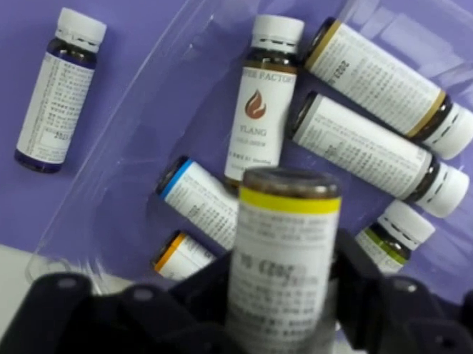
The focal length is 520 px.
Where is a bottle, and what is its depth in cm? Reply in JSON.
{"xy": [68, 63], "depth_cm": 24.5}
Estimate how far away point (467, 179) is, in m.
0.228
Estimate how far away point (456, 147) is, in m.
0.223
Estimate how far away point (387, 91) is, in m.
0.219
